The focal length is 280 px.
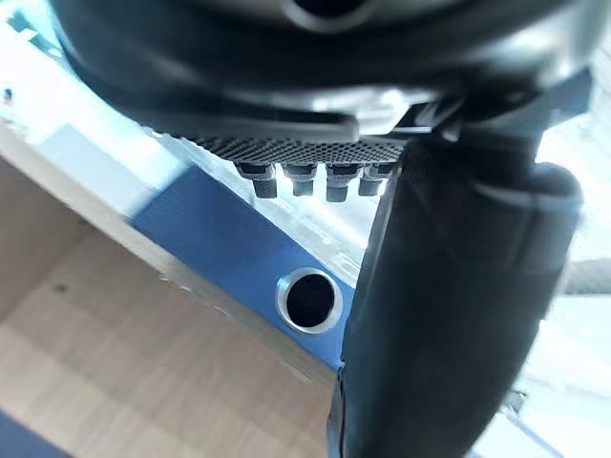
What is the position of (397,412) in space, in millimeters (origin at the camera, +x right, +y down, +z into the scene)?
(18, 38, 65)

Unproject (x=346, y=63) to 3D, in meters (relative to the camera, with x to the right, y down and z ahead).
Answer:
(0.004, -0.028, 0.045)

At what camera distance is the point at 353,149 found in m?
0.07

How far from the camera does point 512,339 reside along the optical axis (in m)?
0.05

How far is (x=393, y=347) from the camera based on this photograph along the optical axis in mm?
62

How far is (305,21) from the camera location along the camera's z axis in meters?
0.04

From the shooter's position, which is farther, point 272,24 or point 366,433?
point 366,433

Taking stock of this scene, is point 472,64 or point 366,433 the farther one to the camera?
point 366,433

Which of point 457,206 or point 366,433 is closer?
point 457,206

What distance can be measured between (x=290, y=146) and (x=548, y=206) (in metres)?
0.06

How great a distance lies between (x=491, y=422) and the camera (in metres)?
0.06

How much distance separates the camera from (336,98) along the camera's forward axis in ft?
0.16

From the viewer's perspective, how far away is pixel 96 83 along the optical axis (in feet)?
0.17

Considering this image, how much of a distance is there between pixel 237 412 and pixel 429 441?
0.54 metres

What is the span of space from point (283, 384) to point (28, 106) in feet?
1.72

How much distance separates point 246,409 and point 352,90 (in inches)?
22.99

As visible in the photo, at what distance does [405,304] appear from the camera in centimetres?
5.8

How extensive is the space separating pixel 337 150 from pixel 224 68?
3.5 cm

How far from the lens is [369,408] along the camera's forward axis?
6.9cm

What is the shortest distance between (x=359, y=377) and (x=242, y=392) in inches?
20.74

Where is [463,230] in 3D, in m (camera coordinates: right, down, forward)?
(0.025, -0.002, 0.048)
